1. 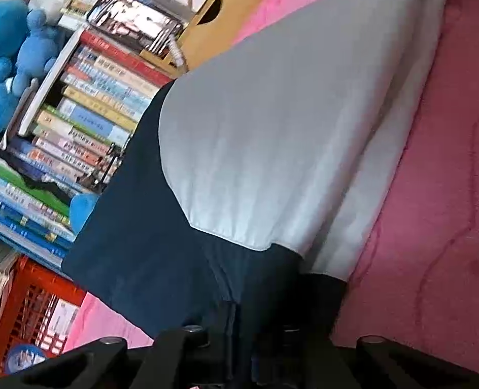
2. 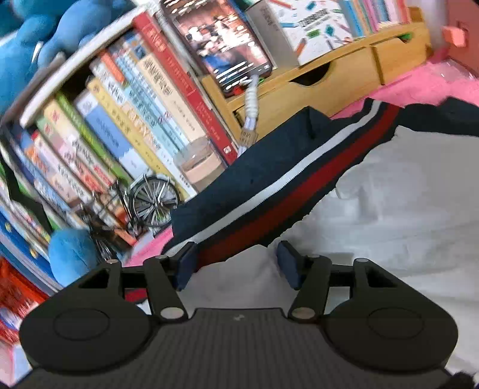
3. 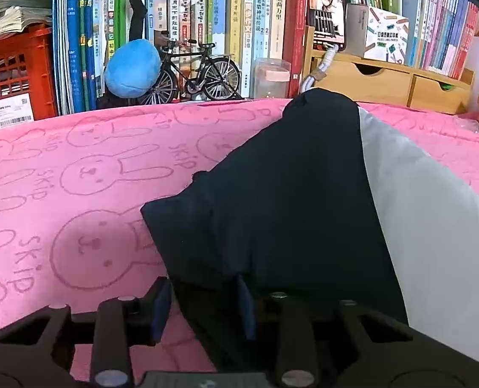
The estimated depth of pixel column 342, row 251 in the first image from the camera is 5.2in.
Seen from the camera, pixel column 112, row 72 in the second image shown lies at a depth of 7.7in.
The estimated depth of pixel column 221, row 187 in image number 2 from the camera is 7.7in.
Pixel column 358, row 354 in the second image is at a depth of 1.6in.
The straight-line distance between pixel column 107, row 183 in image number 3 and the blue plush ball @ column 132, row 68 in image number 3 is 6.8in.
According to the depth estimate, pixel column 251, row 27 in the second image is 8.7in from the camera.
